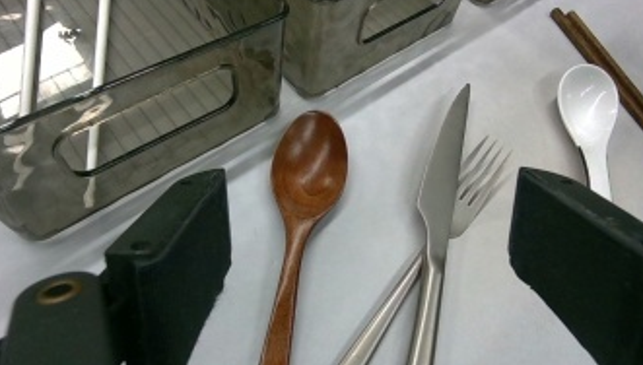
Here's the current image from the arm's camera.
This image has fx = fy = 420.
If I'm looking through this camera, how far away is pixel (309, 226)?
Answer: Around 21.8cm
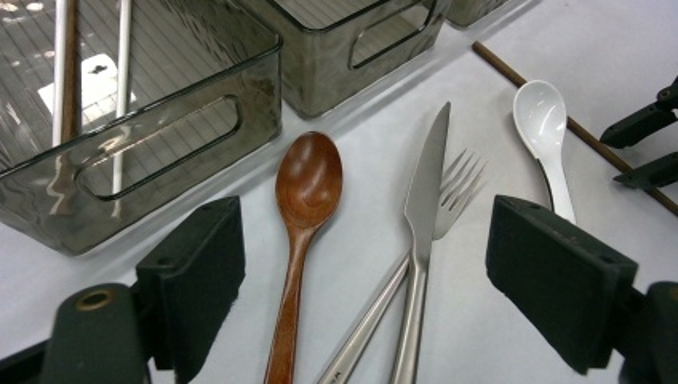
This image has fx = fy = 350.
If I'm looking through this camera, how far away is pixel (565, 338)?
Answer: Around 7.3cm
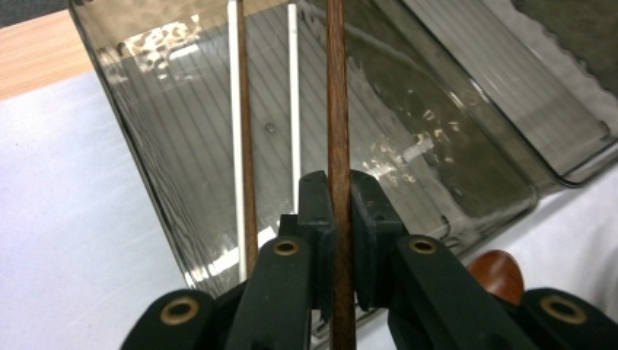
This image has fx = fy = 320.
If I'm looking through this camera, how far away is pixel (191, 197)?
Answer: Around 20.8cm
